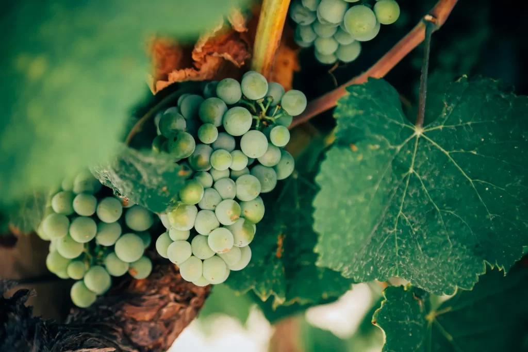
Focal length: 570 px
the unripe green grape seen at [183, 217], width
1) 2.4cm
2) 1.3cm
2
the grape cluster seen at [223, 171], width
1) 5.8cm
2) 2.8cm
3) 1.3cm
1
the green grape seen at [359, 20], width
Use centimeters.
1.4cm.
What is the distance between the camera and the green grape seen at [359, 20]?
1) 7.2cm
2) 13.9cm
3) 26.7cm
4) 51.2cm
3
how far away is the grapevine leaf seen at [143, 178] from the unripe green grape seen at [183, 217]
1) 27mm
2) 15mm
1
